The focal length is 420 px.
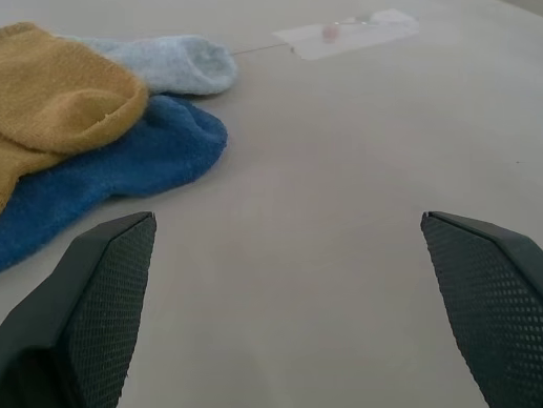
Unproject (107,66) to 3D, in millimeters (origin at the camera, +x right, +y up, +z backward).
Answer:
(-92, 78, -227)

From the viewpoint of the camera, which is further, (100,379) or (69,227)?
(69,227)

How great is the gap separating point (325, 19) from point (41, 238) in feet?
1.029

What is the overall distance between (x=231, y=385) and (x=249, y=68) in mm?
222

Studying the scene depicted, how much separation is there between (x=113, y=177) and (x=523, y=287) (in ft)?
0.532

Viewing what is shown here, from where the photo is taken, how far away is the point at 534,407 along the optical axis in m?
0.067

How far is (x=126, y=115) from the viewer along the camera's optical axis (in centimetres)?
19.5

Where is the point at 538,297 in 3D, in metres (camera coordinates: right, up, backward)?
(0.042, -0.015, -0.067)

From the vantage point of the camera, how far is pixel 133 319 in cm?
8.5

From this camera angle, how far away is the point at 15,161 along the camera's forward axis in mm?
170

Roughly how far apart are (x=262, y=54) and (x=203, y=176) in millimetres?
150

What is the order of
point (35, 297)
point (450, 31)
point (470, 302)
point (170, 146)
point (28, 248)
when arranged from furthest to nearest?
1. point (450, 31)
2. point (170, 146)
3. point (28, 248)
4. point (470, 302)
5. point (35, 297)

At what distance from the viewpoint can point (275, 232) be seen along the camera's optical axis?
0.182 meters

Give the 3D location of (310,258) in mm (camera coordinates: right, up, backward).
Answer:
(16, -22, -174)

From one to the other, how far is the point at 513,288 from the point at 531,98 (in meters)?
0.290

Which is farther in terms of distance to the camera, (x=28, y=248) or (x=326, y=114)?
(x=326, y=114)

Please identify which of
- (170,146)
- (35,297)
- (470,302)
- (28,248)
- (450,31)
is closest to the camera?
(35,297)

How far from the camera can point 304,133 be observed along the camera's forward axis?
23.9cm

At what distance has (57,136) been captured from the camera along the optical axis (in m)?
0.178

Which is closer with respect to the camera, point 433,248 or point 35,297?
point 35,297

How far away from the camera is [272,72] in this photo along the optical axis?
0.290m

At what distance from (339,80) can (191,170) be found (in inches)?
5.86

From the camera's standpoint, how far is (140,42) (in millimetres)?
263
